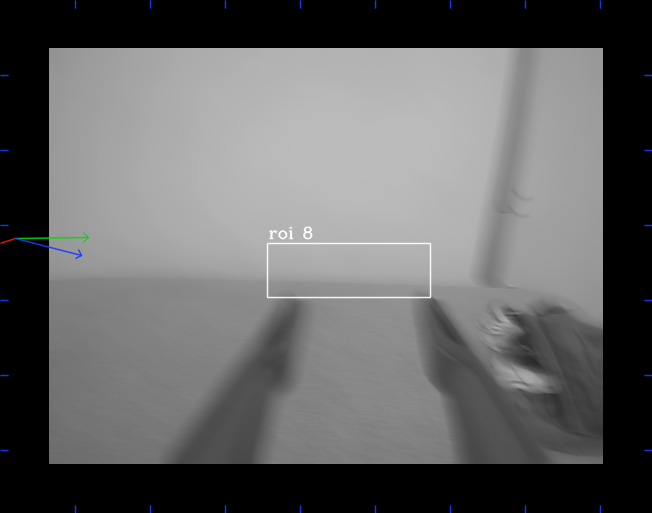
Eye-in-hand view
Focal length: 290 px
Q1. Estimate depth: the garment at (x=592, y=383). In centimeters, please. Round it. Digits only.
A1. 21

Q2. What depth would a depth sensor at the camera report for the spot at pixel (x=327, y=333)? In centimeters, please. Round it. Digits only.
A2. 35

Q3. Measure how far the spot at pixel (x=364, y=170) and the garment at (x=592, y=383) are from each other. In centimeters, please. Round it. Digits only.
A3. 48

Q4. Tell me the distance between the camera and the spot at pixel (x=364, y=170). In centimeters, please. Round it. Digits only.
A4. 58

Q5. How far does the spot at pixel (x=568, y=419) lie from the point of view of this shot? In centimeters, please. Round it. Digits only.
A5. 21

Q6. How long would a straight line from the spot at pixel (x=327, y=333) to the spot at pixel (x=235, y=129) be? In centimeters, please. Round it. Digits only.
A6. 45

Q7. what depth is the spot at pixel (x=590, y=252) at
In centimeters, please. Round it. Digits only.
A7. 59

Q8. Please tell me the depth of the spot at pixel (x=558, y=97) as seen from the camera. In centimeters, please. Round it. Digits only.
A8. 49

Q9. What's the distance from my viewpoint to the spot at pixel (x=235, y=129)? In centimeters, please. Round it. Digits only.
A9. 58

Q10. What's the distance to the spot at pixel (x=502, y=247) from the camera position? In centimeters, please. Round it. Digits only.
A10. 60

